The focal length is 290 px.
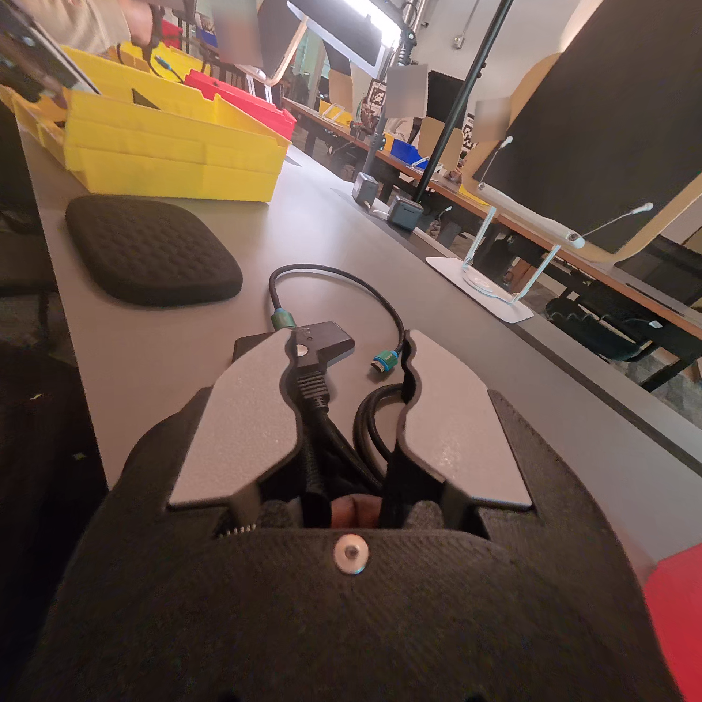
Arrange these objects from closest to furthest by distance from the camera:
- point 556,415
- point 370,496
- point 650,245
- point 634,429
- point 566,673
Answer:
point 566,673 < point 370,496 < point 556,415 < point 634,429 < point 650,245

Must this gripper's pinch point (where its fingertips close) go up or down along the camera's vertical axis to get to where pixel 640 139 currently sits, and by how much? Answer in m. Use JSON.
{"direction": "up", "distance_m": 0.297}

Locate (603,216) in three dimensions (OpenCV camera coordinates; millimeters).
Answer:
(385, -205, 449)

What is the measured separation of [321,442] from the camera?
7.48 inches

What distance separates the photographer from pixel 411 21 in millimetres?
4515

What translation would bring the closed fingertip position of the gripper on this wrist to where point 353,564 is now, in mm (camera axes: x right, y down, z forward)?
(1, 47, -92)

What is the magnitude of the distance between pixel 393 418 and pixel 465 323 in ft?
0.910

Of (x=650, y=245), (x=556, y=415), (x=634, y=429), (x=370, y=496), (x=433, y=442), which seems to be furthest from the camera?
(x=650, y=245)

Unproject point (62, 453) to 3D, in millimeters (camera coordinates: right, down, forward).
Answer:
(-184, 65, 188)

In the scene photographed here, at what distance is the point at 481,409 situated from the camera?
85mm

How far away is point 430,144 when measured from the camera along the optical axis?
1985mm

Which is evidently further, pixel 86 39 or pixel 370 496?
pixel 86 39

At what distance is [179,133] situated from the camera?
36.0 cm

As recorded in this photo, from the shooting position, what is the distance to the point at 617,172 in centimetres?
44.0

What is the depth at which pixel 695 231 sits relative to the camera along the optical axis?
15.413ft

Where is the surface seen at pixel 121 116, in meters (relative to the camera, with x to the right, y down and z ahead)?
(-0.245, -0.250, 0.314)

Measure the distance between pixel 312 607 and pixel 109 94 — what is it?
0.669m

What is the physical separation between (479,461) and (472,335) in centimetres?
41.4

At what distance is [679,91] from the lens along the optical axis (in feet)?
1.319

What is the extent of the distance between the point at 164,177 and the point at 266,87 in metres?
0.928

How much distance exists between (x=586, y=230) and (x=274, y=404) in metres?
0.580

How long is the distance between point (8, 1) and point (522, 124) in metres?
0.667

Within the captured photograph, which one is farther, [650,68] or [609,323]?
[609,323]

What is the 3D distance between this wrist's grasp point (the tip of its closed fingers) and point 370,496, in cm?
10.2

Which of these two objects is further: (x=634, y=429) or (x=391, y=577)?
(x=634, y=429)

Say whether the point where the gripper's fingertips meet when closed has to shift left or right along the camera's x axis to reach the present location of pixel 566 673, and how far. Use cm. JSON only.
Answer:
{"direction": "right", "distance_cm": 2.8}

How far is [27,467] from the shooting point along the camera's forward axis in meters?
0.178
